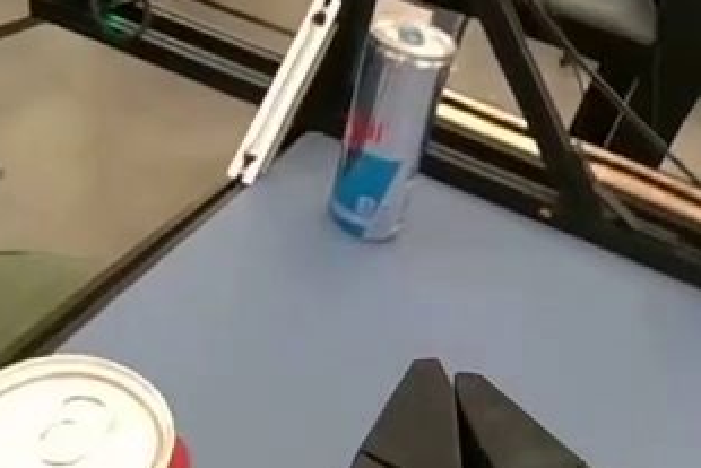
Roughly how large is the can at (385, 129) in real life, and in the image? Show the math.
Actual size ≈ 13.8 cm
Edge pixels: (355, 234), (417, 23)
Size in the image = sqrt((417 - 355)^2 + (234 - 23)^2) = 220 px
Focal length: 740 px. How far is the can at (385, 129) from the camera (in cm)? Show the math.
Distance = focal length * actual size / size in the image = 740 * 13.8 / 220 = 46.4 cm
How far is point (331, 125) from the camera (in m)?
0.591
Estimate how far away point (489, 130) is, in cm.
64.5
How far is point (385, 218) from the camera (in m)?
0.487
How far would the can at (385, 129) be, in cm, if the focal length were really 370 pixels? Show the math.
Distance = focal length * actual size / size in the image = 370 * 13.8 / 220 = 23.2 cm
